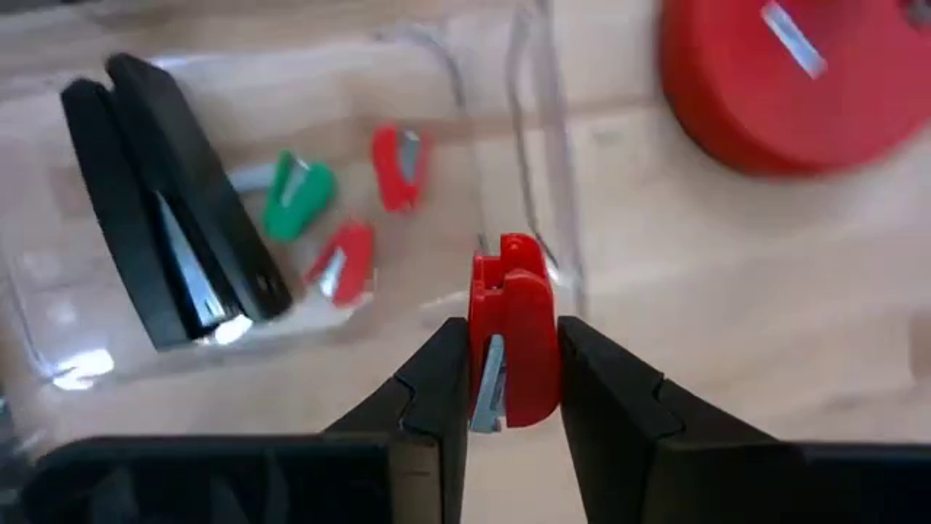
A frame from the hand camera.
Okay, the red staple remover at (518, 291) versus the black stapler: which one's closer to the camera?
Closer: the red staple remover
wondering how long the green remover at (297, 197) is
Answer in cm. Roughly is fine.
Somewhere around 4 cm.
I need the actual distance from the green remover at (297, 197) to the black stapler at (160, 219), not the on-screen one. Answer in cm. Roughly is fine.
The distance is about 6 cm.
